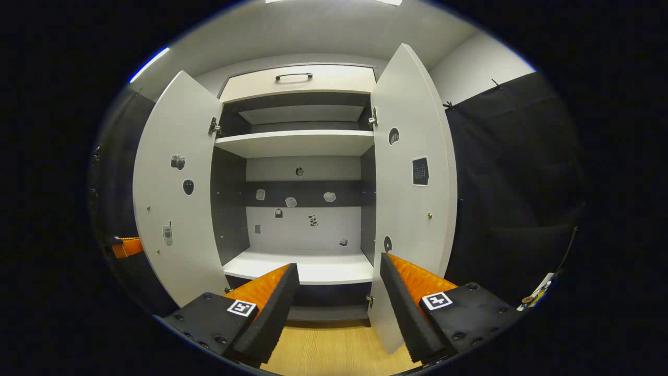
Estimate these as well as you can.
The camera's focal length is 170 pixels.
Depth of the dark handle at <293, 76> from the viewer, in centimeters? about 39.0 centimeters
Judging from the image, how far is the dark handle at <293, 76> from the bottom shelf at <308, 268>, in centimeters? about 71.3 centimeters
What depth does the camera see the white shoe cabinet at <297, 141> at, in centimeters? about 47.2 centimeters
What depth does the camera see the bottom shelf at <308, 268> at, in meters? about 0.509 meters
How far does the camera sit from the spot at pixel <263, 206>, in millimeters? about 684 millimeters
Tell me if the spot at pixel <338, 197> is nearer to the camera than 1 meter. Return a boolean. true
